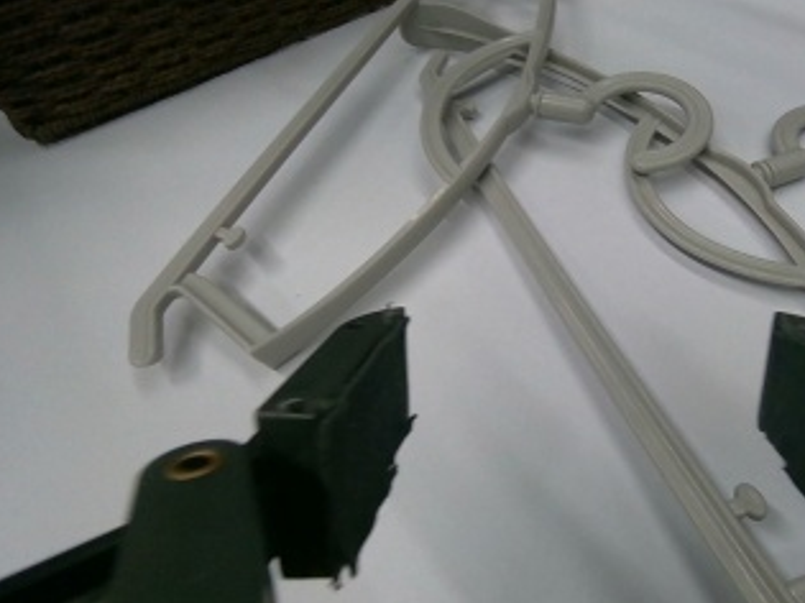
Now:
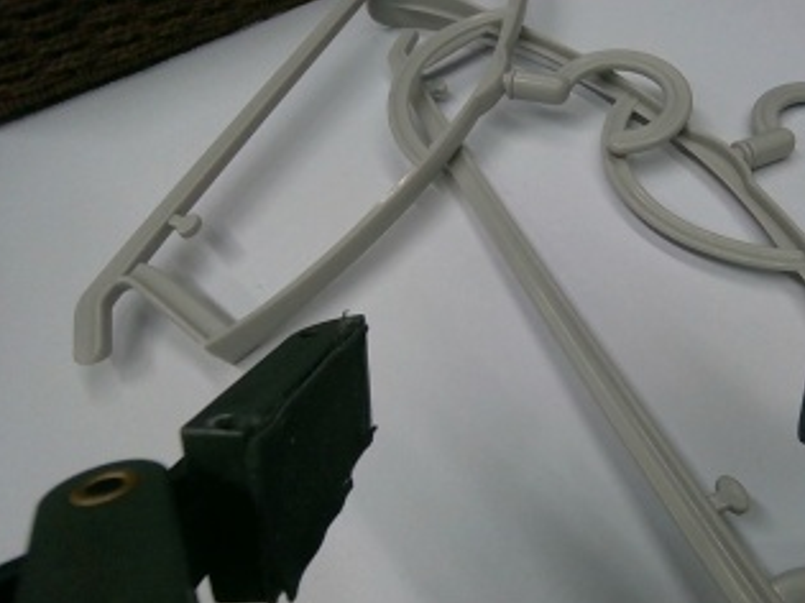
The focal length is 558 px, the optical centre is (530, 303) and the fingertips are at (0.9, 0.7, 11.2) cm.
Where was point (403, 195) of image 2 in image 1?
[436, 210]
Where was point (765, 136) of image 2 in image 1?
[784, 156]
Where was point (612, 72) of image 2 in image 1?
[635, 93]
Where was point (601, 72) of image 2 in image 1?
[625, 93]
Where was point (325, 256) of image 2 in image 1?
[361, 268]
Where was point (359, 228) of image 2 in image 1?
[393, 242]
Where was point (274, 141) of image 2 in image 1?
[311, 158]
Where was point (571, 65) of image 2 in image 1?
[595, 86]
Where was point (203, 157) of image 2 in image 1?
[246, 173]
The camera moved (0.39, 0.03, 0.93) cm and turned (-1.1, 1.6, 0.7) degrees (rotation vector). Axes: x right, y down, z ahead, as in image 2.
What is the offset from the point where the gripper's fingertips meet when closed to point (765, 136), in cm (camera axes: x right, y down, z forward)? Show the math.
Match in image 1: (784, 156)
Lens distortion: small
Corrected for the turn = (784, 156) rotated by (1.1, -1.6, -0.7) degrees = (765, 143)
Parallax in y = 143 - 136 = 7 px, too small to triangulate
Depth ≈ 23.5 cm
Right of the camera = (x - centre x) · depth / focal length = (765 - 530) · 23.5 / 558 = 9.9 cm
Down from the camera = (y - centre y) · depth / focal length = (136 - 303) · 23.5 / 558 = -7.0 cm
Offset = (right, down, depth) - fingertips = (9.9, -7.0, 23.5) - (0.9, 0.7, 11.2) = (9.0, -7.7, 12.3) cm
Between the fingers? no
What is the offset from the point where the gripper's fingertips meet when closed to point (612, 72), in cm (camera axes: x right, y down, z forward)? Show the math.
Match in image 1: (635, 93)
Lens distortion: small, but the parallax is too slight for a reliable depth
Depth ≈ 26.6 cm
Right of the camera = (x - centre x) · depth / focal length = (612 - 530) · 26.6 / 558 = 3.9 cm
Down from the camera = (y - centre y) · depth / focal length = (72 - 303) · 26.6 / 558 = -11.0 cm
Offset = (right, down, depth) - fingertips = (3.9, -11.0, 26.6) - (0.9, 0.7, 11.2) = (3.0, -11.7, 15.4) cm
Between the fingers? no
